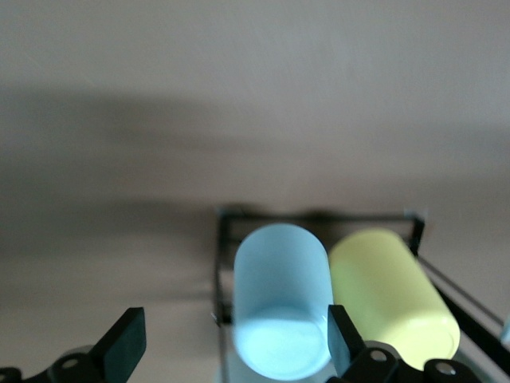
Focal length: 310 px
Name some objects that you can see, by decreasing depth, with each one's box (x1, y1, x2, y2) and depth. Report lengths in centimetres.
black wire rack: [213, 207, 510, 383]; 31.3 cm
yellow cup: [329, 228, 460, 370]; 19.3 cm
light blue cup: [233, 223, 333, 381]; 17.6 cm

